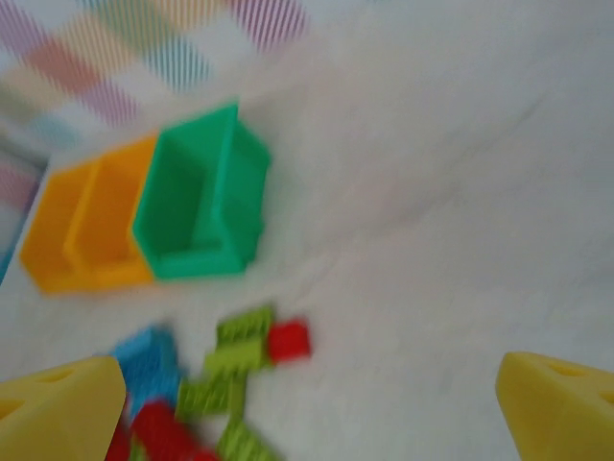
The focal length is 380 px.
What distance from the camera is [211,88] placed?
573mm

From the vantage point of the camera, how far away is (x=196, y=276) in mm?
391

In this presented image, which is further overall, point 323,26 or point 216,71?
point 216,71

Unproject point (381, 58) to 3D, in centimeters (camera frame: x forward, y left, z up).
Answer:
(42.3, -8.9, 19.6)

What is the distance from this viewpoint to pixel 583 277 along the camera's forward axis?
0.824 feet

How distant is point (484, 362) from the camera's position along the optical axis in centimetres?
26.0

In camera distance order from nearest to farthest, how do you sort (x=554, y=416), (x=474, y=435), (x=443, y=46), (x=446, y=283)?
(x=554, y=416), (x=474, y=435), (x=446, y=283), (x=443, y=46)

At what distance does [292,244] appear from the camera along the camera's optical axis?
38.2 centimetres

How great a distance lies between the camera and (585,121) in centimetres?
29.0

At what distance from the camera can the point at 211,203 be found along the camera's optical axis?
0.476 m

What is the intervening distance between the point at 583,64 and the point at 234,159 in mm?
321

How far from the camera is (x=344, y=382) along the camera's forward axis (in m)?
0.302

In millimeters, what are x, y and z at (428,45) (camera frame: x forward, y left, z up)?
(396, -133, 197)

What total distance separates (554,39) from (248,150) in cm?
30.5

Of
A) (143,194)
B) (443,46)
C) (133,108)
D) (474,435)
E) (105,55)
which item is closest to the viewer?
(474,435)

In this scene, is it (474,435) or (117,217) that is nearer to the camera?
(474,435)

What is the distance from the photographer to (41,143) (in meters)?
0.778

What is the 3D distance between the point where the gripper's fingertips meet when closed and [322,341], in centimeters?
24.0

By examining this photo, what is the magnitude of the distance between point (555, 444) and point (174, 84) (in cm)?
68.1

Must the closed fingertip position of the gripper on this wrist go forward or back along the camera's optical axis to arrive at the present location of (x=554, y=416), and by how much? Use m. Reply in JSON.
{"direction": "back", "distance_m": 0.019}

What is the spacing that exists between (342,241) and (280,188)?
10.7 centimetres

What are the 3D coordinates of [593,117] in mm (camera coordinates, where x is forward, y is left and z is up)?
(288, -224, 88)

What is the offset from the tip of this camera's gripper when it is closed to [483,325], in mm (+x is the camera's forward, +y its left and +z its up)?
(177, -128, -32)

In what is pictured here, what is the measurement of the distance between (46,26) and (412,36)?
1.685 ft

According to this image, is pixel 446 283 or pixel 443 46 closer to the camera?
pixel 446 283

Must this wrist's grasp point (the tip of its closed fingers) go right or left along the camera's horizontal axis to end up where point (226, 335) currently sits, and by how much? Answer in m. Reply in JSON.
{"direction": "left", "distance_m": 0.074}

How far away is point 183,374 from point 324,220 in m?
0.213
